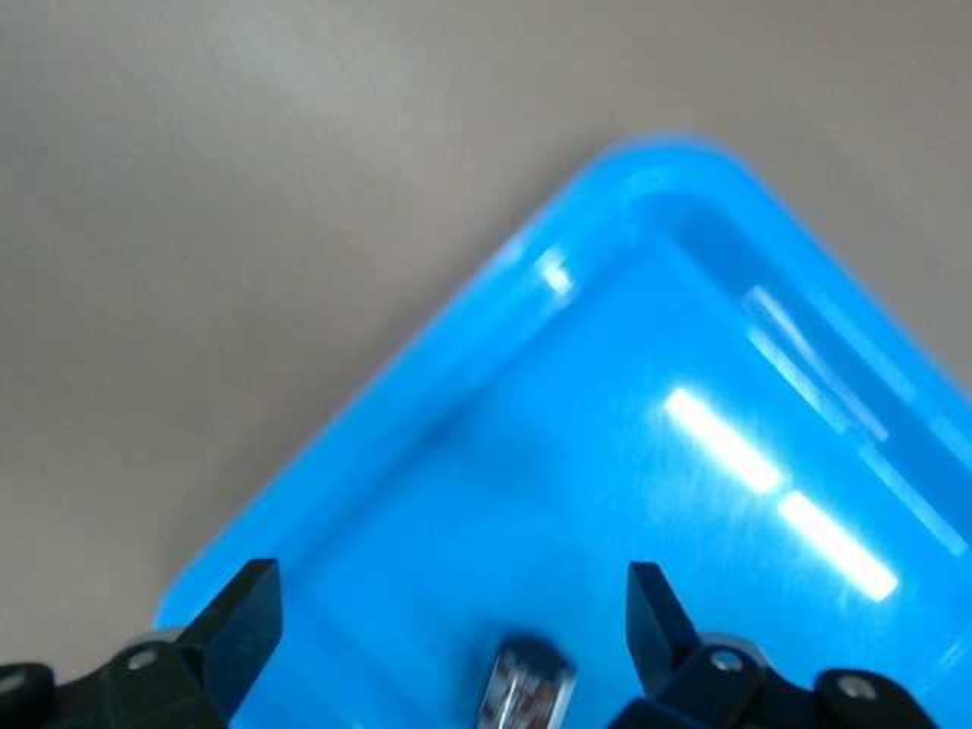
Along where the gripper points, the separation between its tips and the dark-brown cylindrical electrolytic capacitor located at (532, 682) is 0.026 meters.
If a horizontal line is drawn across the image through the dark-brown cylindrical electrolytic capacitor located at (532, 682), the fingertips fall above it.
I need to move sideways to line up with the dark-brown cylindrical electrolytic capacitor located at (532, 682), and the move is 0.024 meters right.
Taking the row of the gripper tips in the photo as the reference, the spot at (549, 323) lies above it.
